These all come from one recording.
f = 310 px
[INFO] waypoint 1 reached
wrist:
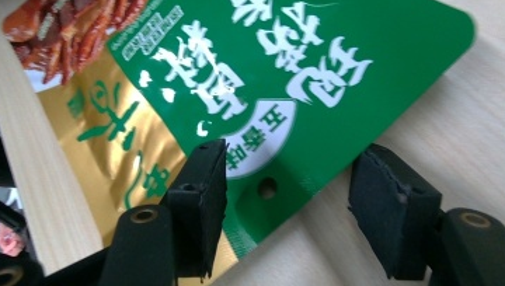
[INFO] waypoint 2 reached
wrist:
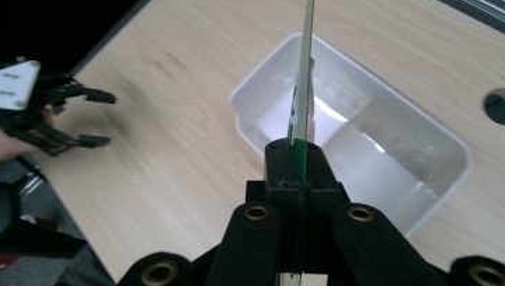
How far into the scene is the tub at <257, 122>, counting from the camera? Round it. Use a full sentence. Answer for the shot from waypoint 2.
From the lens, the tub at <257, 122> is about 17 in away.
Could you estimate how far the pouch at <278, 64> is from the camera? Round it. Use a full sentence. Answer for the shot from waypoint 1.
The pouch at <278, 64> is at a depth of 5 in.
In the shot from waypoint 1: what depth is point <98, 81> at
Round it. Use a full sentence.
Along the camera's viewing axis, point <98, 81> is 6 in out.
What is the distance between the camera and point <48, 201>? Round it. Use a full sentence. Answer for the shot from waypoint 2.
Measured from the camera, point <48, 201> is 53 in away.
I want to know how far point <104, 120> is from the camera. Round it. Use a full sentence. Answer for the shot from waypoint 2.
The scene depth at point <104, 120> is 20 in.
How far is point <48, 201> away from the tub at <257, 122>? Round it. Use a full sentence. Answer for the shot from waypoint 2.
In the real scene, point <48, 201> and the tub at <257, 122> are separated by 52 in, point to point.
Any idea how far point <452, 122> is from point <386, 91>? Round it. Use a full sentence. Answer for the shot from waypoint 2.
The distance of point <452, 122> from point <386, 91> is about 5 in.
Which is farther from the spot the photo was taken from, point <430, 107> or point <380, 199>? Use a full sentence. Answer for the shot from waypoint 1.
Of point <430, 107> and point <380, 199>, the camera is farther from point <430, 107>.
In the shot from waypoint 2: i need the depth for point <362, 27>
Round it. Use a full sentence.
The camera sees point <362, 27> at a depth of 18 in.
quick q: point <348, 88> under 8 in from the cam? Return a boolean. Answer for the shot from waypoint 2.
False
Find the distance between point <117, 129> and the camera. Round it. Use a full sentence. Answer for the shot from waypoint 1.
The z-distance from the camera to point <117, 129> is 6 in.
